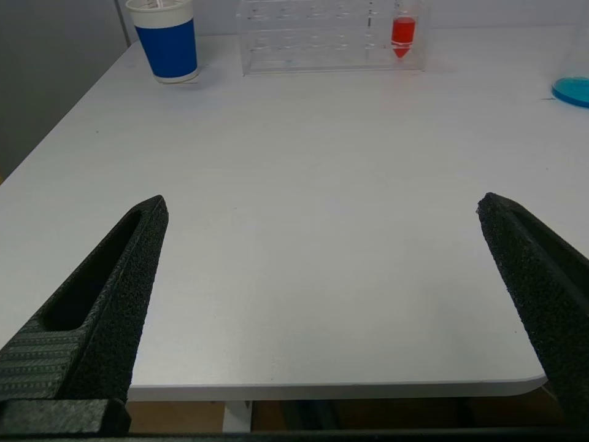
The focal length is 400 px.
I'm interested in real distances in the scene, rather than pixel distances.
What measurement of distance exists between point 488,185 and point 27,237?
1.231ft

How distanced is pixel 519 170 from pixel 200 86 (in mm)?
377

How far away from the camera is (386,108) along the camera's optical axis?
0.436 metres

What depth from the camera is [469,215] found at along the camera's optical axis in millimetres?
305

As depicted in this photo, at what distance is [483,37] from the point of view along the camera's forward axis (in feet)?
1.970

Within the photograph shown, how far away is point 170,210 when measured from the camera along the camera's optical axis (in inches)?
12.73

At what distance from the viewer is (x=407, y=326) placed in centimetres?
23.7

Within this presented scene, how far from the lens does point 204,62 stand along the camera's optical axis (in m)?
0.565

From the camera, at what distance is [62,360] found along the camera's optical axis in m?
0.068

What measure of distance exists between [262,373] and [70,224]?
0.206 m

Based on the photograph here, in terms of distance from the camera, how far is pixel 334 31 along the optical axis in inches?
22.51

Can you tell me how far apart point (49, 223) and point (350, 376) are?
263 millimetres

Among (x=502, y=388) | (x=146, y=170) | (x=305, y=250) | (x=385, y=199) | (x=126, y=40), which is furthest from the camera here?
(x=126, y=40)

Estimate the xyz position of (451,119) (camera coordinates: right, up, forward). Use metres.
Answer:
(0.165, 0.107, 0.414)

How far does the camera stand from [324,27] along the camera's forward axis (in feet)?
1.907

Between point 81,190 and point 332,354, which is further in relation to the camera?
point 81,190

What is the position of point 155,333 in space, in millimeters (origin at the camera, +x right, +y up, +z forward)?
(-84, -68, 241)

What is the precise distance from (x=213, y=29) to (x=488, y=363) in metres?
0.642

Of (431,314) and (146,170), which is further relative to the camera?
(146,170)

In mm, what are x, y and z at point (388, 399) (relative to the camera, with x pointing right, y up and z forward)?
(56, -106, 235)

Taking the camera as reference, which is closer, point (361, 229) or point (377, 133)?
point (361, 229)

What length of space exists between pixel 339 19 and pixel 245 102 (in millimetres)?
253

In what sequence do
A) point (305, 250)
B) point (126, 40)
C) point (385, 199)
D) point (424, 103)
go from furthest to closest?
point (126, 40)
point (424, 103)
point (385, 199)
point (305, 250)
